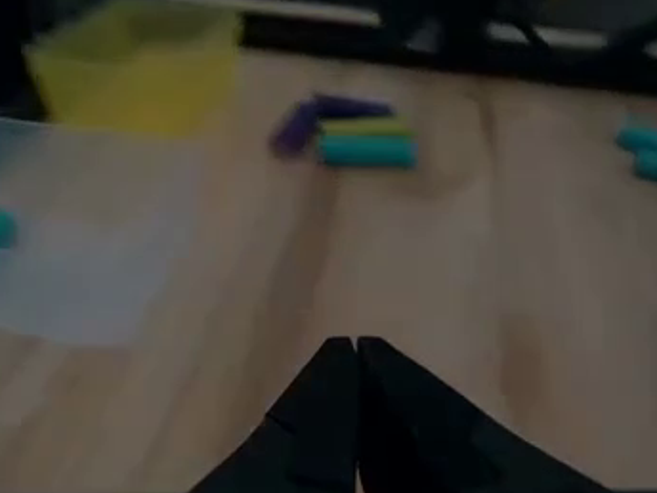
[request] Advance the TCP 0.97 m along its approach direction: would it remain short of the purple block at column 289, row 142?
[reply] no
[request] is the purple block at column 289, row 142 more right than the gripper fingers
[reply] no
